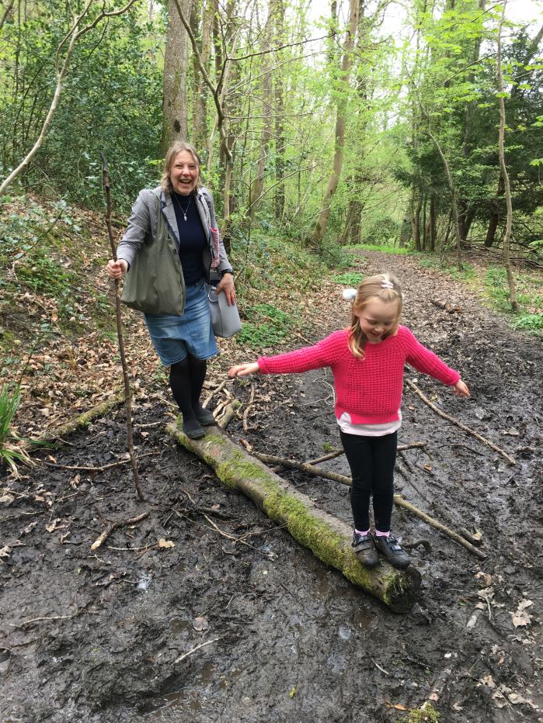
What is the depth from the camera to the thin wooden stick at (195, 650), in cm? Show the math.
Opposite edges: (173, 662), (219, 637)
True size across the view ≈ 27.8 cm
Size in pixels = sqrt((219 - 173)^2 + (662 - 637)^2) = 52 px
Focal length ≈ 430 px
Depth = focal length * true size / size in pixels = 430 * 27.8 / 52 = 229.9 cm
